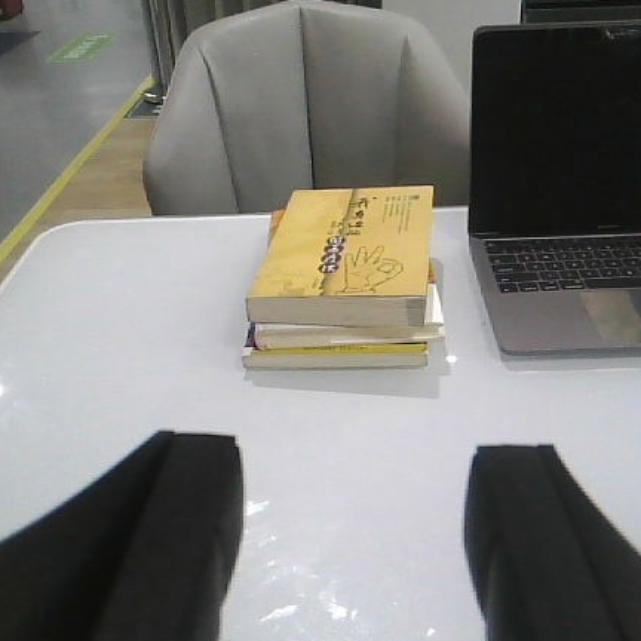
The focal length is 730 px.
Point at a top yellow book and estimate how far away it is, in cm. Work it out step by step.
Location: (346, 263)
Edge pixels: (266, 255), (428, 255)
Apparent span = 428 − 266 = 162 px
Physical span ≈ 14.3 cm
Depth = focal length × physical span ÷ apparent span = 730 × 14.3 ÷ 162 = 64.4 cm
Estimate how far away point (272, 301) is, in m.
0.586
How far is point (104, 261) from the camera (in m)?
0.774
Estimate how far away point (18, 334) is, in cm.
66.5
